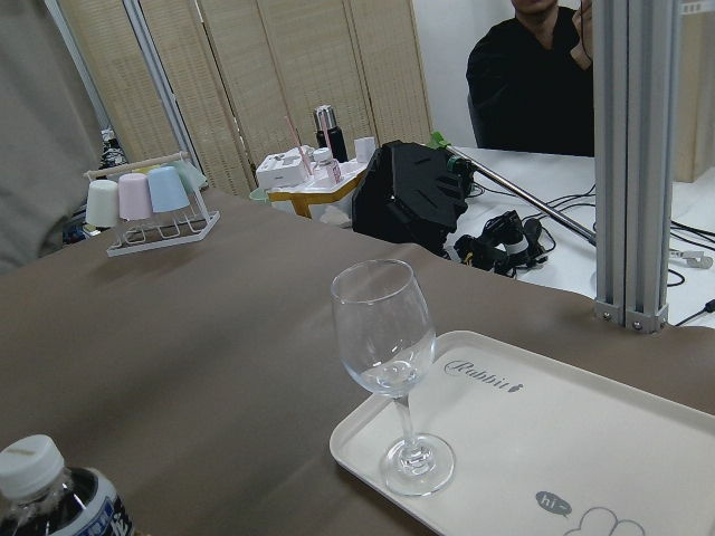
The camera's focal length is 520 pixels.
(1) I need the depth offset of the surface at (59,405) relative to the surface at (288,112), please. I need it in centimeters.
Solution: -150.3
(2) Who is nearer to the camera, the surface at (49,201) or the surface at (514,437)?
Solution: surface at (514,437)
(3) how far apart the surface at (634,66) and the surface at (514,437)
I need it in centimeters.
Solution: 33.9
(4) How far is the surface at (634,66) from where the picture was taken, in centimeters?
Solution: 43.6
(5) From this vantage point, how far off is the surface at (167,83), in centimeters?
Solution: 130.4
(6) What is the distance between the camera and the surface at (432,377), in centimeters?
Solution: 56.3
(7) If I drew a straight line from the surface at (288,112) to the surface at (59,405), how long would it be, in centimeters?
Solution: 172.3
